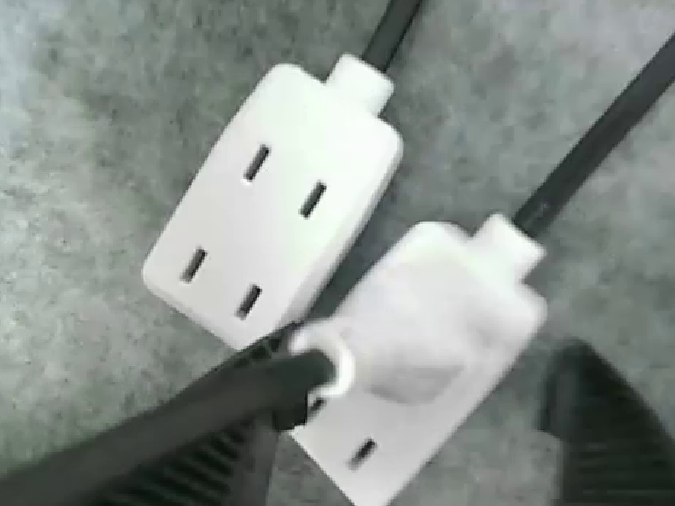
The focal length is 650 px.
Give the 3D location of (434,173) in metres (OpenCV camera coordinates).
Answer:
(0.019, -0.016, 0.128)

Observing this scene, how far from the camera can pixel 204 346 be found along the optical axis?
0.144m

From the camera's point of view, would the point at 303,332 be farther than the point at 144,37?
No

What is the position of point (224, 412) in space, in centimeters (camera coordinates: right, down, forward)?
(-1.5, 2.2, 9.1)

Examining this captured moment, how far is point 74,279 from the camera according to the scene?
0.149m

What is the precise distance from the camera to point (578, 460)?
92 millimetres

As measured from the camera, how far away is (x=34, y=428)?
0.157 metres

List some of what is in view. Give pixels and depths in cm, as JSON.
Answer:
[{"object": "plug", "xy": [447, 307], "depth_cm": 11.1}]

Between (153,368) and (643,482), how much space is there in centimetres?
10.2

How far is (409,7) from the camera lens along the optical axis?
123mm

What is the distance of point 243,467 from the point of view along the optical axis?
93 mm

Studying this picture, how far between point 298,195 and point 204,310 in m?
0.028

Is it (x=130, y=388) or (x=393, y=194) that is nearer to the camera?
(x=393, y=194)

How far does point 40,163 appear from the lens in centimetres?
14.6

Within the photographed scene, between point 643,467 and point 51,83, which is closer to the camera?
point 643,467

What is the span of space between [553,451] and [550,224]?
0.046 meters

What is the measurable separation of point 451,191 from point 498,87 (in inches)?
0.84

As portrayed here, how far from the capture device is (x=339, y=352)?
107 mm
